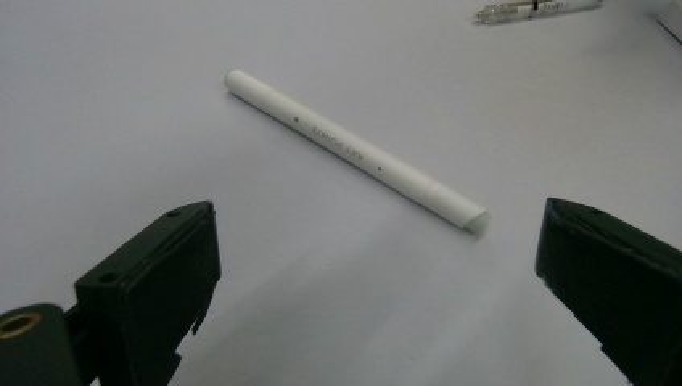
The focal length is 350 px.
What depth does the camera see the spot at (213, 78) at? Use cm.
19.2
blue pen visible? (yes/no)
No.
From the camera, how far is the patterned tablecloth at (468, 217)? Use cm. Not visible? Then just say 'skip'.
skip
Where in the image can you see a white pen? Not visible? Then just say 'skip'.
(354, 153)
